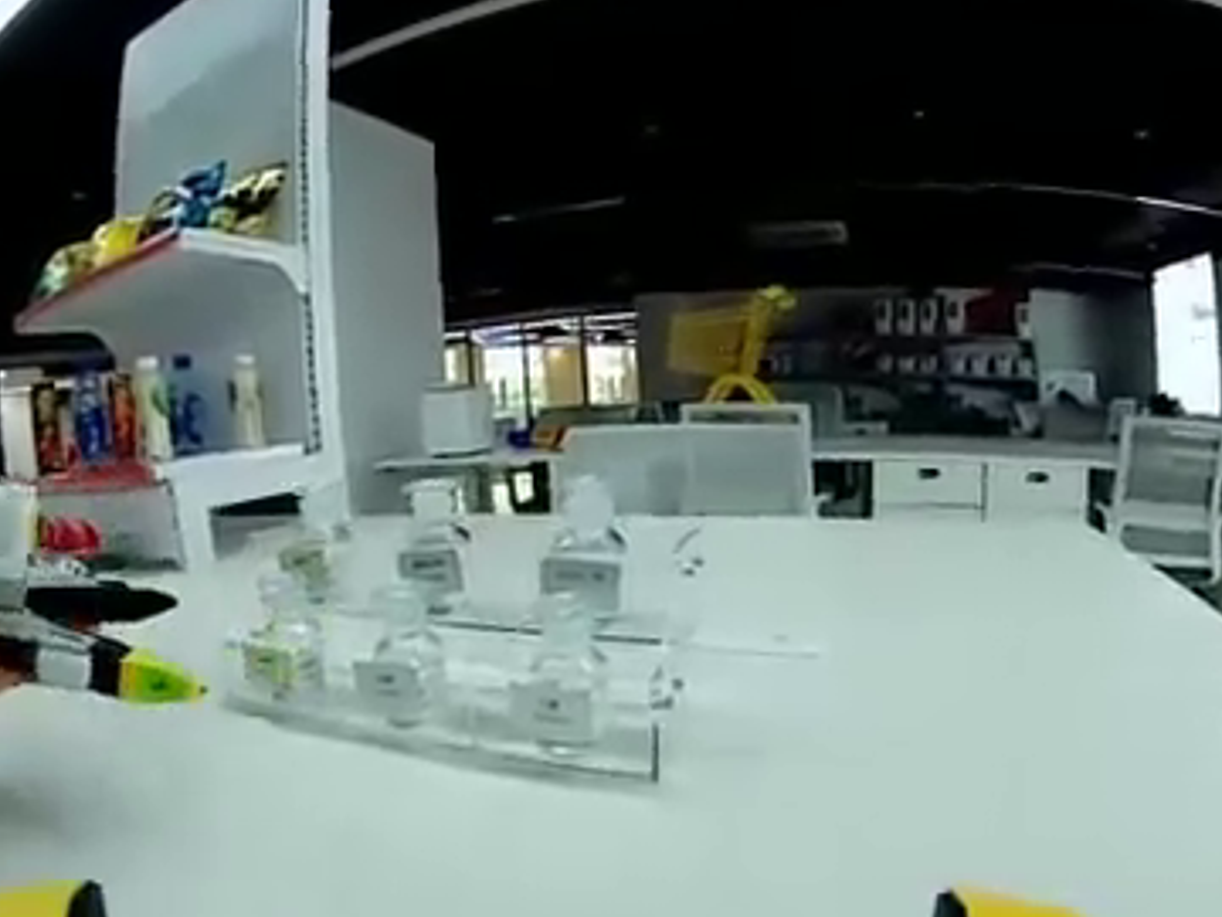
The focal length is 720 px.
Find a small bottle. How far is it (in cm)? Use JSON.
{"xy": [402, 680], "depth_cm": 44.3}
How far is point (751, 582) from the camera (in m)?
0.764
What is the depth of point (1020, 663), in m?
0.463
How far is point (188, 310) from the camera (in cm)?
131.4
